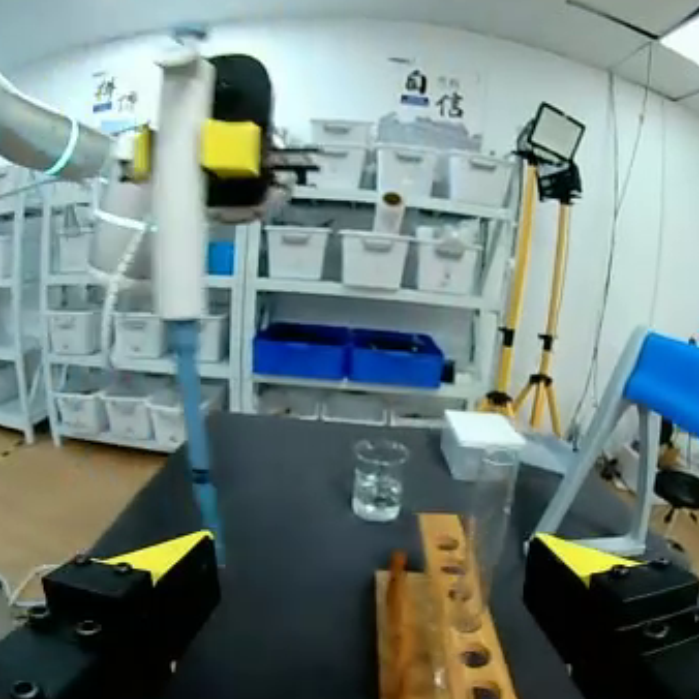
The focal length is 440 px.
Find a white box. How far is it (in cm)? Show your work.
Pixel: (294, 245)
Endpoints: (268, 251), (324, 254)
Span in the image = √((324 - 268)² + (254 - 251)²) = 56 px
Physical span ≈ 24.8 cm
Depth = focal length × physical span / span in the image = 440 × 24.8 / 56 = 194.9 cm
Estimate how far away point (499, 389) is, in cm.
191.5
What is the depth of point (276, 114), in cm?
209.0
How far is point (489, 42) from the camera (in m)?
1.983
